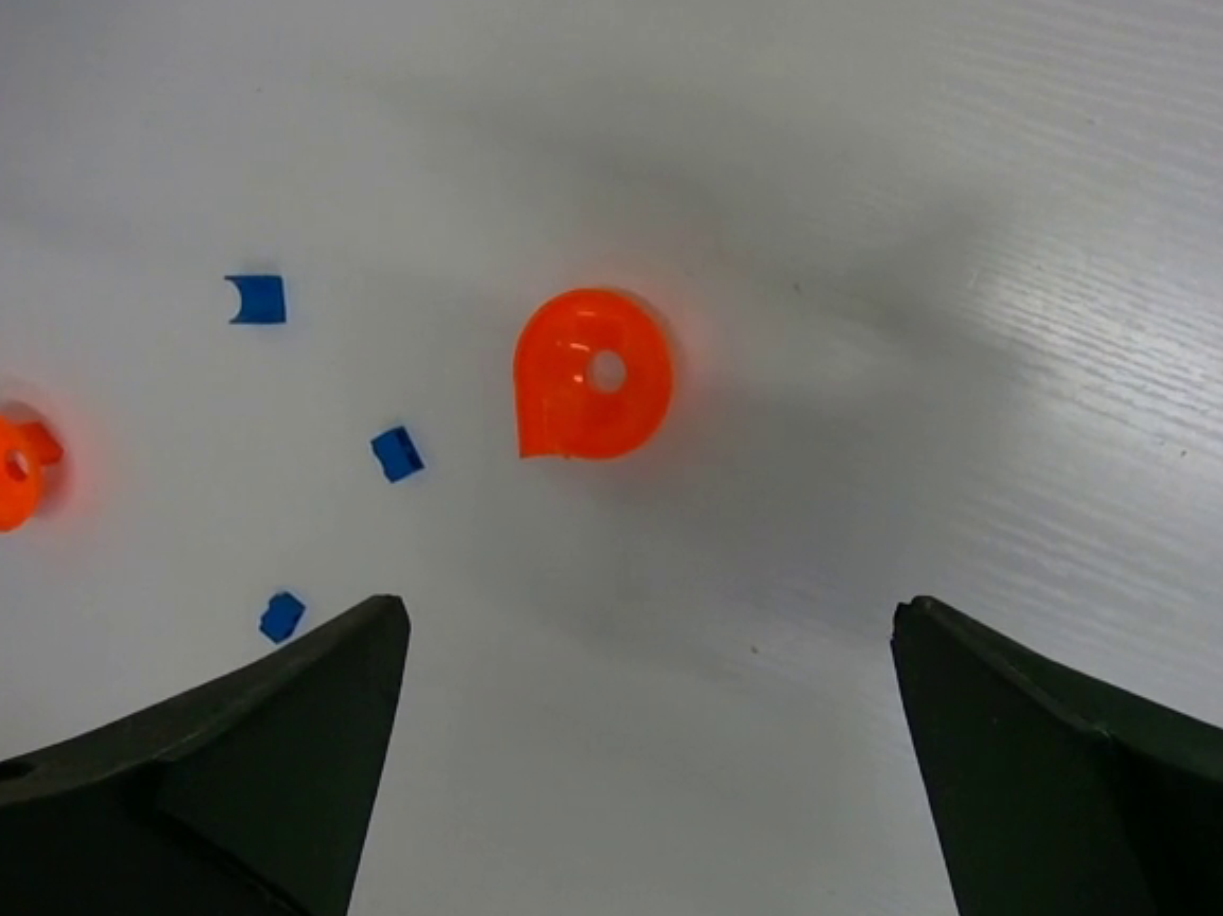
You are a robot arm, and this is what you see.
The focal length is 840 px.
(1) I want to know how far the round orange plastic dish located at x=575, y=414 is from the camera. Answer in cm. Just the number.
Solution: 24.1
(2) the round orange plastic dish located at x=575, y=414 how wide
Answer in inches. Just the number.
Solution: 1.8
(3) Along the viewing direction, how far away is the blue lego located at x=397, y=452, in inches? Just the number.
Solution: 10.7
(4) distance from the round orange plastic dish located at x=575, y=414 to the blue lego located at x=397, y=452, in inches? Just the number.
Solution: 2.7
